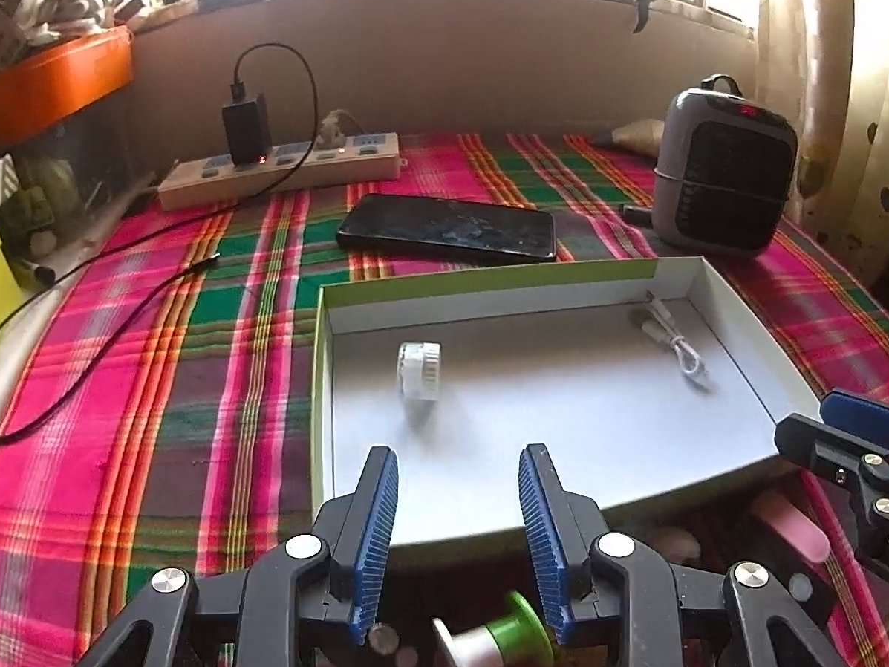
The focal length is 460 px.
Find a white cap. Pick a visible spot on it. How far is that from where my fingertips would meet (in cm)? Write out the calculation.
Where the fingertips would meet: pixel (455, 461), depth ≈ 13.1 cm
White cap: pixel (417, 357), depth ≈ 21.2 cm
Forward = object depth - fingertip depth = 21.2 - 13.1 = 8.1 cm
Right of the fingertips ≈ -1.8 cm
Down from the fingertips ≈ -2.8 cm
Total distance = √(forward² + right² + down²) = √(8.1² + (-1.8)² + (-2.8)²) = 8.8 cm
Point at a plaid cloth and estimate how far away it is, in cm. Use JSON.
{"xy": [194, 478], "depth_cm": 18.9}
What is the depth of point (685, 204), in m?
0.32
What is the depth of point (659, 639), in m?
0.05
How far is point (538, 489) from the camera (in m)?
0.10
